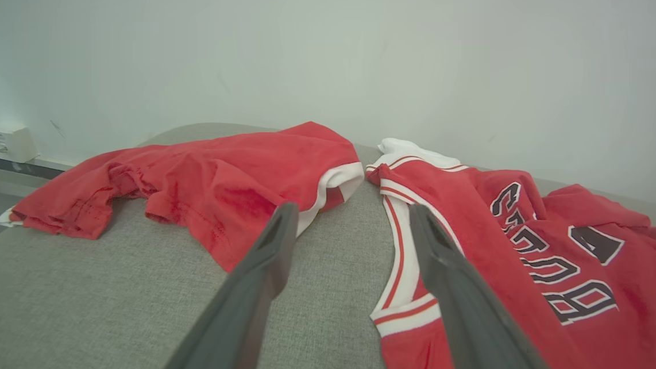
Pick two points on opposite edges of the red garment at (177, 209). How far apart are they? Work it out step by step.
Actual size ≈ 27.0 cm
Edges: (41, 230), (360, 183)
Apparent size = √((360 - 41)² + (230 - 183)²) = 322 px
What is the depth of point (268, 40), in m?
0.539
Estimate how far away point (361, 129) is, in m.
0.610
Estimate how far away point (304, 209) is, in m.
0.217
